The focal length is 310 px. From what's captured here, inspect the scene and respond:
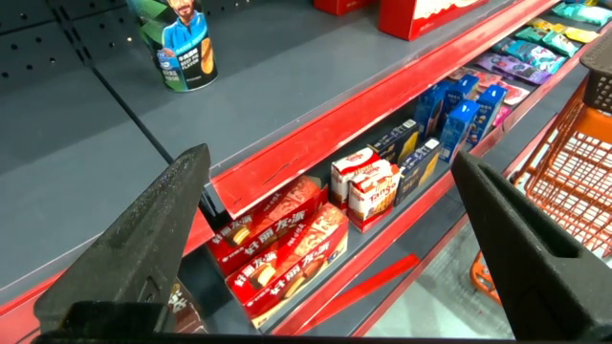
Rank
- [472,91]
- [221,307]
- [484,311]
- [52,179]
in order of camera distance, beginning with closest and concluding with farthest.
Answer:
[52,179]
[221,307]
[472,91]
[484,311]

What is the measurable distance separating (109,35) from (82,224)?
0.303 meters

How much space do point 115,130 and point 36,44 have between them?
6.69 inches

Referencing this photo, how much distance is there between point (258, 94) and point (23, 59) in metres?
0.274

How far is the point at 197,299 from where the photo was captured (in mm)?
588

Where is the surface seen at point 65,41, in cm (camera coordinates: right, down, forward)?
(-28.3, -16.3, 37.9)

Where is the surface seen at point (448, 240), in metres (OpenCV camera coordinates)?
(0.505, 0.218, 1.104)

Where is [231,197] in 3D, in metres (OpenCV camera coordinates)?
(-0.061, 0.017, 0.273)

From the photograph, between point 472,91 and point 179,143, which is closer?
point 179,143

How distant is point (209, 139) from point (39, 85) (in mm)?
247

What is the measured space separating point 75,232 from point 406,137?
68.1 cm

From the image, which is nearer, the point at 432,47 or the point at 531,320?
the point at 531,320

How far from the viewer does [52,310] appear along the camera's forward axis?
65 millimetres

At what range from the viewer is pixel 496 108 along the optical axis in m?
0.760

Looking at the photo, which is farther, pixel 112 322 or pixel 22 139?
pixel 22 139

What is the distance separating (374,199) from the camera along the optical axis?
0.621 meters

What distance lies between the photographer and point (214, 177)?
0.866 feet

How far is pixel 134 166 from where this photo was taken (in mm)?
268

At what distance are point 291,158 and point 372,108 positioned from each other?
0.120 meters

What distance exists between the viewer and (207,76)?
1.129 ft

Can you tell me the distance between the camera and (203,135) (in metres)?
0.291

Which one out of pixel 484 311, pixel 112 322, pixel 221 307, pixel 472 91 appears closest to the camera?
pixel 112 322

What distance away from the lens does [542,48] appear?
1.067m
